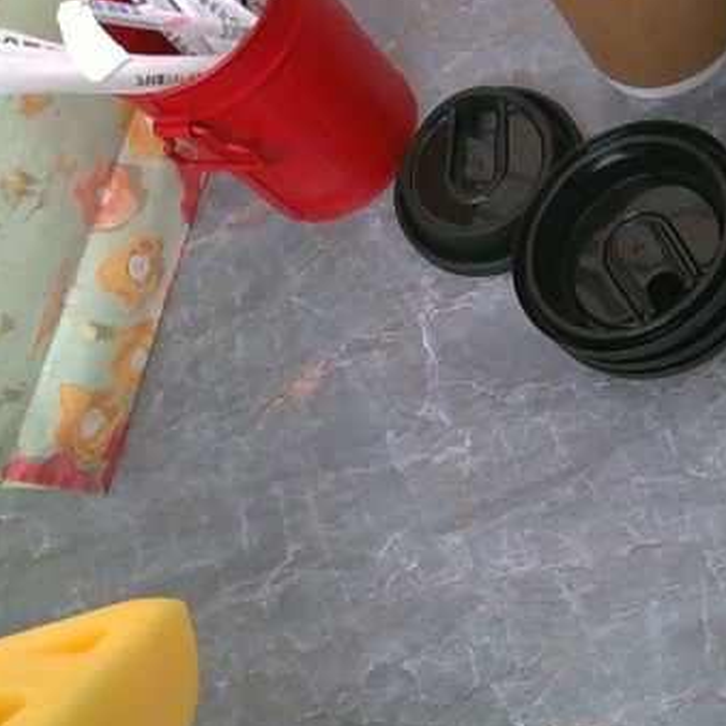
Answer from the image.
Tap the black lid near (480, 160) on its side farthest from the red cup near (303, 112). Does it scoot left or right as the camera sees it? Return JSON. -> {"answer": "left"}
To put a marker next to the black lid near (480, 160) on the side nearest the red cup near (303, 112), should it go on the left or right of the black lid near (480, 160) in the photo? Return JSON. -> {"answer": "left"}
